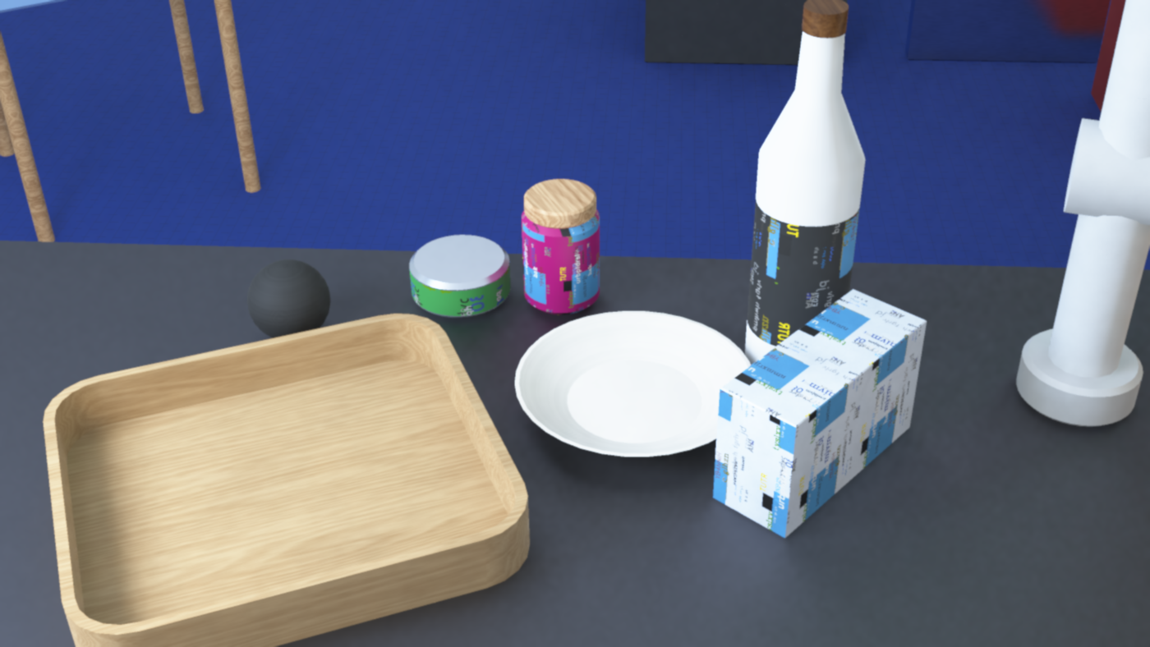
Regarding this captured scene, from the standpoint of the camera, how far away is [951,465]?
1.021 m

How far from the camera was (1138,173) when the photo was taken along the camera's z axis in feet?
3.099

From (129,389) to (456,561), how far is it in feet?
1.045

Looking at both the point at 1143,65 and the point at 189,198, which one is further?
the point at 189,198

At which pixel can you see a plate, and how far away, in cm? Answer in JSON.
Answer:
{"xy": [628, 383], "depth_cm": 109.9}

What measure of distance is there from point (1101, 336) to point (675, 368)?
1.044 feet

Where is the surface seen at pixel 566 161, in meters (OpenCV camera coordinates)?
(-0.017, -0.314, 2.727)

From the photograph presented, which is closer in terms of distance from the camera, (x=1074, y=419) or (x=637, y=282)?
(x=1074, y=419)

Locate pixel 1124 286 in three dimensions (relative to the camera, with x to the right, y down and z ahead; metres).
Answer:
(0.391, -0.026, 1.002)

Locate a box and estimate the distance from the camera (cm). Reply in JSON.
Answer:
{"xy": [816, 410], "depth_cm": 91.8}

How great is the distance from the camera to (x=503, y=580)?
3.052ft

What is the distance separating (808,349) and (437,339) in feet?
0.956

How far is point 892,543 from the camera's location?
956 mm

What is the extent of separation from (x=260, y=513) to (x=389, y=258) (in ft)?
1.123

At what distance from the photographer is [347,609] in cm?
89.1

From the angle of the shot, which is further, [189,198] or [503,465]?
[189,198]

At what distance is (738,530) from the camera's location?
0.967m

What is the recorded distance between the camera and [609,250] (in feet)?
8.058

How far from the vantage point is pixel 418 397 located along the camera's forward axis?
3.572 feet
